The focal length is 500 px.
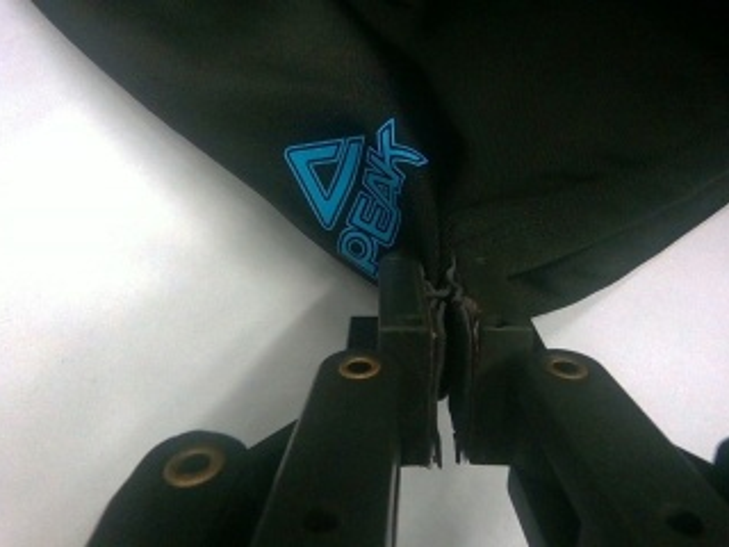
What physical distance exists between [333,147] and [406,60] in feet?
0.17

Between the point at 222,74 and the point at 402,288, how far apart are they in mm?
75

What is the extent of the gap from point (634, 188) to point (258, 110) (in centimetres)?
10.2

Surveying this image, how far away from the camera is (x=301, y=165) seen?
0.11 meters

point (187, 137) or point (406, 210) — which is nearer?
point (406, 210)

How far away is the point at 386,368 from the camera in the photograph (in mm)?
73

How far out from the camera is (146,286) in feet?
0.43

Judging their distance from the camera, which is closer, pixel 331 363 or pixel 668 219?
pixel 331 363

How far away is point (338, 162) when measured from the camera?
0.11m

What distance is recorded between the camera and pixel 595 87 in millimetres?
153

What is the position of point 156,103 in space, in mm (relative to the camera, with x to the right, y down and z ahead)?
(-55, -45, 132)

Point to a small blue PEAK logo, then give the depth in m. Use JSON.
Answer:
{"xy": [354, 194], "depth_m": 0.109}

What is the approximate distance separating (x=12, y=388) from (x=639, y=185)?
17.0 cm

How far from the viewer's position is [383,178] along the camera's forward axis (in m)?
0.11

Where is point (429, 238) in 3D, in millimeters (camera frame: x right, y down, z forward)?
(14, -7, 104)

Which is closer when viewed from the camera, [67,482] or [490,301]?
[490,301]

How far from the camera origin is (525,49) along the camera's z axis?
15.6cm

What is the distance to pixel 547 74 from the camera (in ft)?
0.50
